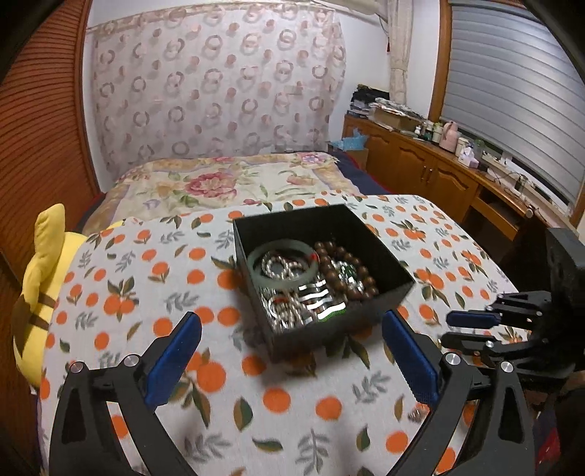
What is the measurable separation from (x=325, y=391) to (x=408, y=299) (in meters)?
0.142

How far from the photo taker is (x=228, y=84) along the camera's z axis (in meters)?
1.452

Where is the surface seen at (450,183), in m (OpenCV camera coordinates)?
(0.993, -0.411, 1.120)

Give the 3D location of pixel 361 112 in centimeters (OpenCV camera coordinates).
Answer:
(65.5, -130.1, 178.2)

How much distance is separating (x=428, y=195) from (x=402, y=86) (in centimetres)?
115.4

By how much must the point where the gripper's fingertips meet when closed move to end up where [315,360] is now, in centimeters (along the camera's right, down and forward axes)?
(2.0, 5.8, 4.1)

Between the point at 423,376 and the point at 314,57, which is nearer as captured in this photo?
the point at 423,376

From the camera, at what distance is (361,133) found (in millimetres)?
1817

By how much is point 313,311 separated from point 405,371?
120mm

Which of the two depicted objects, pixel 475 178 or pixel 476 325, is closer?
pixel 476 325

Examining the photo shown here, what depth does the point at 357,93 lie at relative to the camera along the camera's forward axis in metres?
1.759

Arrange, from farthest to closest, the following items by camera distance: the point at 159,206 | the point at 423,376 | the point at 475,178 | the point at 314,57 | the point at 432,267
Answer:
the point at 314,57 → the point at 475,178 → the point at 159,206 → the point at 432,267 → the point at 423,376

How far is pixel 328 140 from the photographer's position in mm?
2054

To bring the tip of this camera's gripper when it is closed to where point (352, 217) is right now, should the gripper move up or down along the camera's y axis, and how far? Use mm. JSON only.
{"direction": "up", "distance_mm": 70}

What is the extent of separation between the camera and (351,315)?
0.153 metres

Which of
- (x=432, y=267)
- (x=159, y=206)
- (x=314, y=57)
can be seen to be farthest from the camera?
(x=314, y=57)

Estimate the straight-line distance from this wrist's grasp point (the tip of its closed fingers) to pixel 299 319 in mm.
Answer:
62

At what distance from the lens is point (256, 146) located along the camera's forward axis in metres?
1.914

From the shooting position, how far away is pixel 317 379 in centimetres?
15.9

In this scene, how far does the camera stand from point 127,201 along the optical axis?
763mm

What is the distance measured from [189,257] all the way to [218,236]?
0.163 feet

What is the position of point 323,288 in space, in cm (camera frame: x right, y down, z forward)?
(3.0, 3.7, 21.4)

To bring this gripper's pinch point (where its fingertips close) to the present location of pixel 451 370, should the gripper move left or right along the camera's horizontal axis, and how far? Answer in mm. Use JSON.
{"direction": "right", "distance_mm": 56}

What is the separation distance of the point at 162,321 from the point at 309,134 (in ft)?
7.091

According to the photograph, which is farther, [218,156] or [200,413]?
[218,156]

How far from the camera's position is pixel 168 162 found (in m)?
1.109

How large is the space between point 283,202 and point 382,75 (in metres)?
2.367
